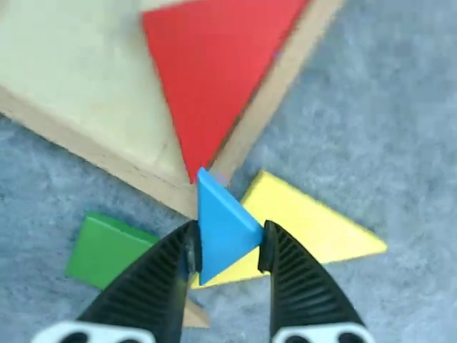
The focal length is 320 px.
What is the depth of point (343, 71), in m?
0.130
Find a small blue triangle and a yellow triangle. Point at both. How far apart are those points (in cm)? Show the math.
Small blue triangle: pixel (218, 207), depth ~ 11.3 cm
Yellow triangle: pixel (314, 221), depth ~ 14.1 cm
Offset across the image ~ 4.1 cm
Depth offset = 14.1 - 11.3 = 2.8 cm
Total distance = sqrt(offset across the image**2 + depth offset**2) = sqrt(4.1**2 + 2.8**2) = 5.0 cm
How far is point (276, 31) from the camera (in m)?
0.118
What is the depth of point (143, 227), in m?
0.154
